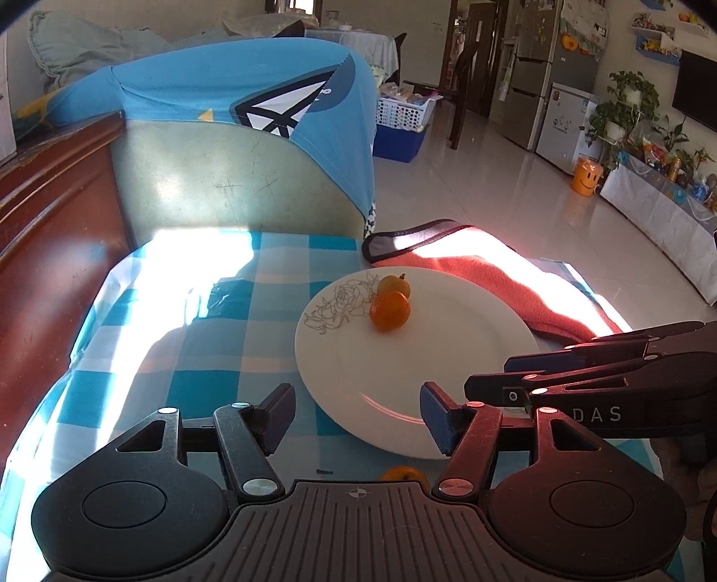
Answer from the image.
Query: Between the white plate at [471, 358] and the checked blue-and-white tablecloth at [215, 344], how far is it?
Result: 21.0 cm
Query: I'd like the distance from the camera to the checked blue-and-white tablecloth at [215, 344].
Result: 25.7 cm
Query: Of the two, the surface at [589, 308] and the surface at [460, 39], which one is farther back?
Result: the surface at [460, 39]
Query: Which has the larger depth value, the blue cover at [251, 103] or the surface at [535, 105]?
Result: the surface at [535, 105]
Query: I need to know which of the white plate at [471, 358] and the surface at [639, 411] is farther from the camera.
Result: the white plate at [471, 358]
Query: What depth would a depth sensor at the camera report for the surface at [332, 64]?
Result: 27.1 cm
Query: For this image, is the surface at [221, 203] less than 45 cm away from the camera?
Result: yep
